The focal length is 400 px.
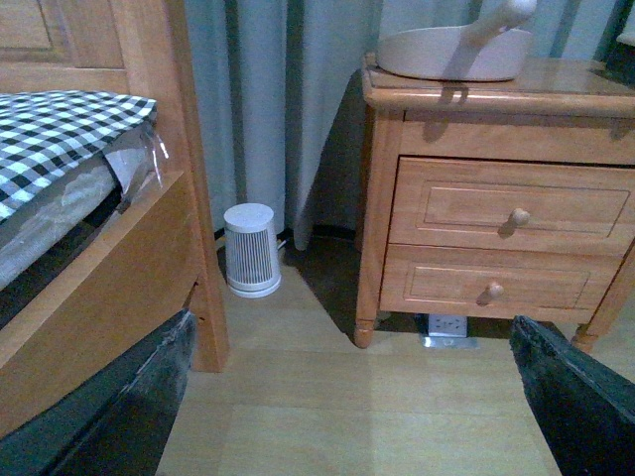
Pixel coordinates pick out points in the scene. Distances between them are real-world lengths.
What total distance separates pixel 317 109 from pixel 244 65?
0.17 meters

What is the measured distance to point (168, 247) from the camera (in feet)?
1.54

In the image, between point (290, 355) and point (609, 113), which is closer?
point (609, 113)

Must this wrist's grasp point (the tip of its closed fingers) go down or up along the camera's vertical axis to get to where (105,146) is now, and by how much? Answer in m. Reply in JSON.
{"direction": "up", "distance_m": 0.112}

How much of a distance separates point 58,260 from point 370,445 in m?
0.53

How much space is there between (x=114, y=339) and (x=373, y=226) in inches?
16.30

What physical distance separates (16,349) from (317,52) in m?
0.73

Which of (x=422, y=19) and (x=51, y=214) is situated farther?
(x=422, y=19)

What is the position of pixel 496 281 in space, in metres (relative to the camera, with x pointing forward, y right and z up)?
(0.683, 0.311, -0.065)

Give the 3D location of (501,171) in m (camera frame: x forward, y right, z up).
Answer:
(0.576, 0.270, 0.106)

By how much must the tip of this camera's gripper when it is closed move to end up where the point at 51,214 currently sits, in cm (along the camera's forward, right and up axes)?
(21.5, -22.3, 4.5)

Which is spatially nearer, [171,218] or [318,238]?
[171,218]

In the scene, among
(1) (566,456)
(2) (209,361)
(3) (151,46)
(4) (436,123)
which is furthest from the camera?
(2) (209,361)

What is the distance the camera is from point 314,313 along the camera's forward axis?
884 millimetres

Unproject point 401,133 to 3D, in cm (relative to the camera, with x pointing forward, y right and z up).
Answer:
(55.3, 11.8, 15.4)

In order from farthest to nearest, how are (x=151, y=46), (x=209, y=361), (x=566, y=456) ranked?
1. (x=209, y=361)
2. (x=151, y=46)
3. (x=566, y=456)

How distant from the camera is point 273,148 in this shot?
890mm

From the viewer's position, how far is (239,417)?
0.67m

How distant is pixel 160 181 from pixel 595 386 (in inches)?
18.81

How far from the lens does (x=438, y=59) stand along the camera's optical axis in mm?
537

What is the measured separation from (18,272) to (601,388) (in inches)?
13.47

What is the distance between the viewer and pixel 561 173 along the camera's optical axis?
56.9 centimetres

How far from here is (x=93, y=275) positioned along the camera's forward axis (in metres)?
0.33

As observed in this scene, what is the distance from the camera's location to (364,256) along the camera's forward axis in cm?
67.9

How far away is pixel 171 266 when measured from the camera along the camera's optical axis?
48.2cm

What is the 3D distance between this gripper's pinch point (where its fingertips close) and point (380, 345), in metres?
0.73

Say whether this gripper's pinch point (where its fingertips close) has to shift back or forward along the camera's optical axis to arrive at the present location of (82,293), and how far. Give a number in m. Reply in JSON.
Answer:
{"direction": "forward", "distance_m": 0.208}
